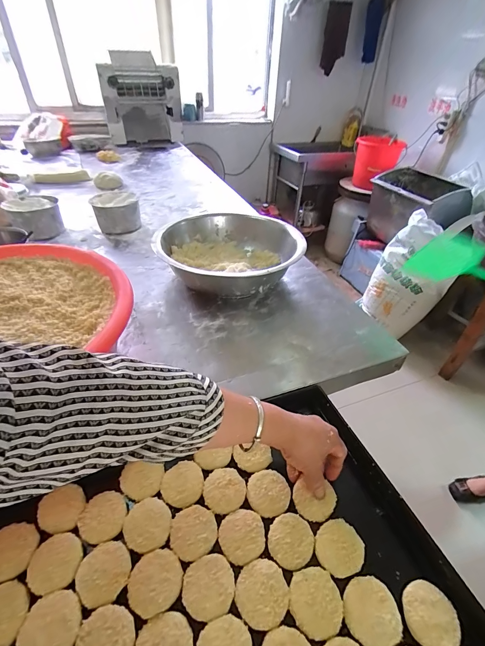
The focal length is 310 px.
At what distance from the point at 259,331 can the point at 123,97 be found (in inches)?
72.83

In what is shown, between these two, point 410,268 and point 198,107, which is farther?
point 198,107

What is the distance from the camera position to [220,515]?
1.364 feet

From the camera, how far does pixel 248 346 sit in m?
0.614

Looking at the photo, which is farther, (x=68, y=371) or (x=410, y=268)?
(x=410, y=268)

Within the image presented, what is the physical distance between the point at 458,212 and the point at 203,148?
1.730m

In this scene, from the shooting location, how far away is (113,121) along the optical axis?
6.556 feet

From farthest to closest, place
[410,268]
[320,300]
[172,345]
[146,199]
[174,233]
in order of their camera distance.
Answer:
[410,268]
[146,199]
[174,233]
[320,300]
[172,345]

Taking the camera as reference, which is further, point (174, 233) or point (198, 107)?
point (198, 107)

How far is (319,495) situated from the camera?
16.91 inches

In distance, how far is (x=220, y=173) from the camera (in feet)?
7.985

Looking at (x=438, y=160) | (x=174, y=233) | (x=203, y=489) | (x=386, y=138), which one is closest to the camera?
(x=203, y=489)

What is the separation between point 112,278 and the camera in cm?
54.3

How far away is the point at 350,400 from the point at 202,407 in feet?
4.478

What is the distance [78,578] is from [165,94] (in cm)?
197.0

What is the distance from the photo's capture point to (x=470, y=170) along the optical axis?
1.779 metres

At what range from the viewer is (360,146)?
1.999m

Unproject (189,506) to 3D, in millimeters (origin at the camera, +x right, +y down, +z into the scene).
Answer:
(-72, 250, 421)

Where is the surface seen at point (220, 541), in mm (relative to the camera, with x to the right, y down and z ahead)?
(-28, 276, 390)

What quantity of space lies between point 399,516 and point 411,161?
2244mm

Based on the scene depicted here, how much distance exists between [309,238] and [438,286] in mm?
1171

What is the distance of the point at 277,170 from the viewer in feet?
8.070

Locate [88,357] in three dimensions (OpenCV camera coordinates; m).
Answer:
(-0.137, 0.031, 0.274)
